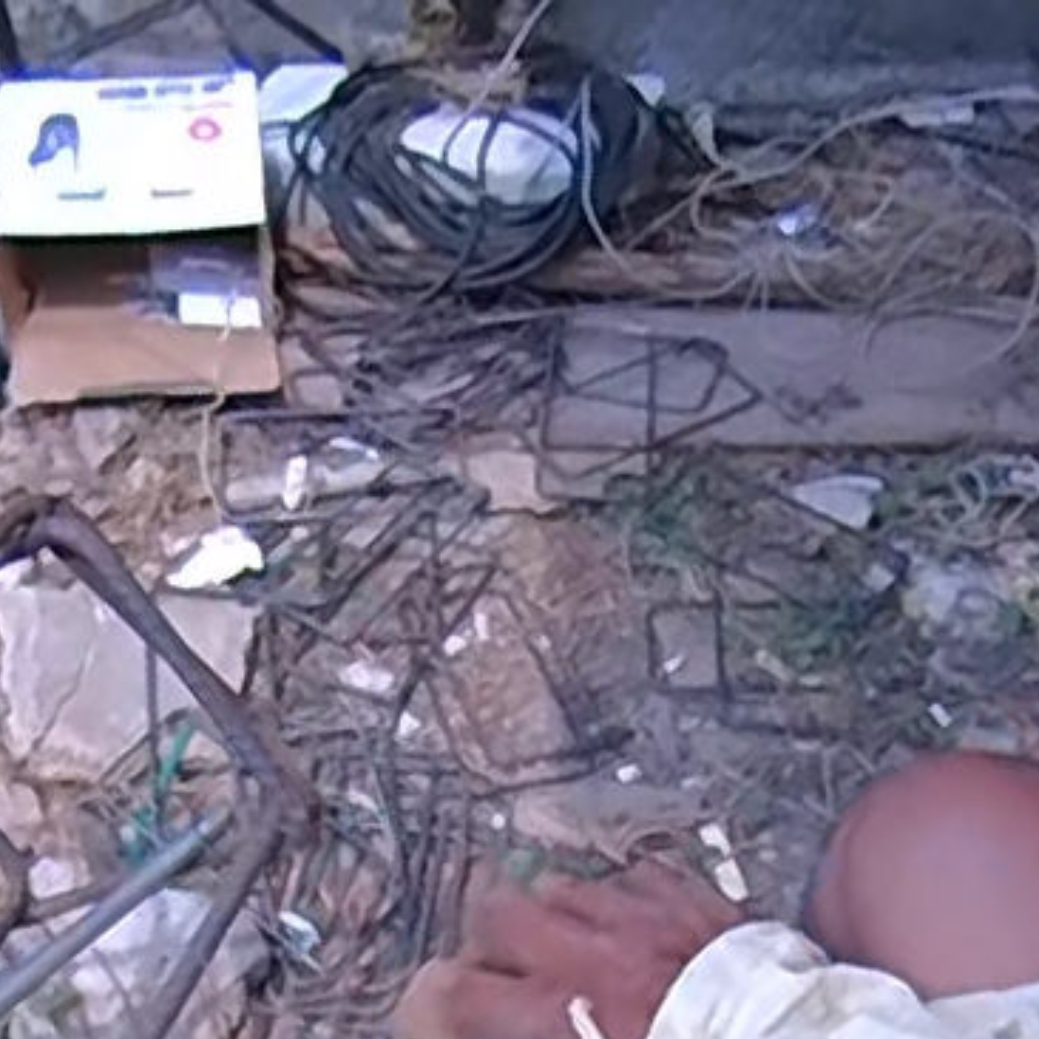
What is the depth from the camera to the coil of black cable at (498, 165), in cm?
144.8
